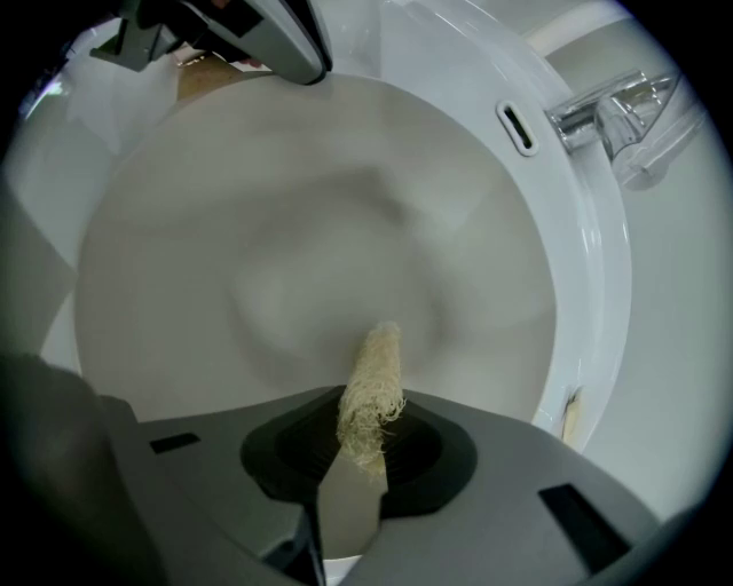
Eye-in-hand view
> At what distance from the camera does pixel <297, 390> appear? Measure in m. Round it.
Approx. 0.13 meters
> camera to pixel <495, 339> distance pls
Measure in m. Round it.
Approx. 0.12 meters
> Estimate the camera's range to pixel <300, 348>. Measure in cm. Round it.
Approx. 13 centimeters
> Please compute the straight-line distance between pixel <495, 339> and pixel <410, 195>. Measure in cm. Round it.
Approx. 15 centimeters
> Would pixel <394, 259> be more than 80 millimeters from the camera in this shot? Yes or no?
Yes
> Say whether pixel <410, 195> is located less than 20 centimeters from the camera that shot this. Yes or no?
Yes
